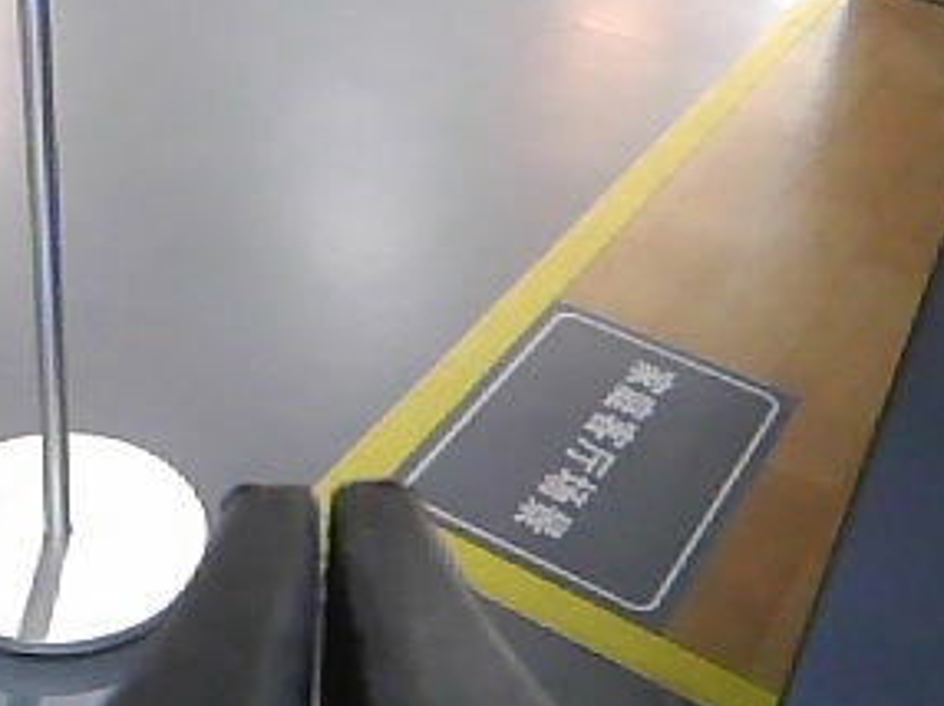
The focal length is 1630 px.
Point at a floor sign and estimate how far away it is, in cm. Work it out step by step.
Position in the image: (602, 456)
Edges: (476, 393), (722, 513)
Size in the image = √((722 − 476)² + (513 − 393)²) = 274 px
Physical size ≈ 29.1 cm
Distance = focal length × physical size / size in the image = 1630 × 29.1 / 274 = 173.1 cm
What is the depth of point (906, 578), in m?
0.594
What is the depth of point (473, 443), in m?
1.732
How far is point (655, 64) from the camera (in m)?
2.581
